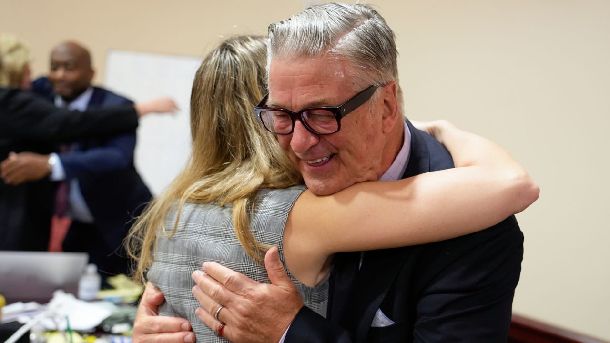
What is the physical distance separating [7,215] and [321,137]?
2701mm

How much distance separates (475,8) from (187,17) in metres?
3.00

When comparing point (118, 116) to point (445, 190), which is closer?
point (445, 190)

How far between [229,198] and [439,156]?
0.52m

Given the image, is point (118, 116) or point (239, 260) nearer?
point (239, 260)

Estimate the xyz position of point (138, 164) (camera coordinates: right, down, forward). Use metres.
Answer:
(-1.57, -0.07, 4.99)

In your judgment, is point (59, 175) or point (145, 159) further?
point (145, 159)

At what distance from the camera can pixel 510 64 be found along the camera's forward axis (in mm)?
2760

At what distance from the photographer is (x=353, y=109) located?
1116mm

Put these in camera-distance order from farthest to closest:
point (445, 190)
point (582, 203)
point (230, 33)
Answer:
point (582, 203) → point (230, 33) → point (445, 190)

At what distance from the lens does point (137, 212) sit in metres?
3.51

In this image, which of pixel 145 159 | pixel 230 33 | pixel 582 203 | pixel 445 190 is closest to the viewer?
pixel 445 190

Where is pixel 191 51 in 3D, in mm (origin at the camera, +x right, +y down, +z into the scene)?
(-1080, -1148, 5047)

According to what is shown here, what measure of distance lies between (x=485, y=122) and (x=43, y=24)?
445 centimetres

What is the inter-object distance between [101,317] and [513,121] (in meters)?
2.16

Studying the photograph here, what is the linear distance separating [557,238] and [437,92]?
1.06 metres

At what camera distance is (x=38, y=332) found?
1.79 meters

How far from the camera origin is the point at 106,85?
5.13m

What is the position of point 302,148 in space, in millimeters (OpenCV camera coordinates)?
(-5, -50, 1139)

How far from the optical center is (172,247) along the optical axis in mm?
1283

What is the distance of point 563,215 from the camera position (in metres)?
2.59

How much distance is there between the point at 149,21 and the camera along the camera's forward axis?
16.9 feet

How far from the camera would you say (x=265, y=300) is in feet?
3.68
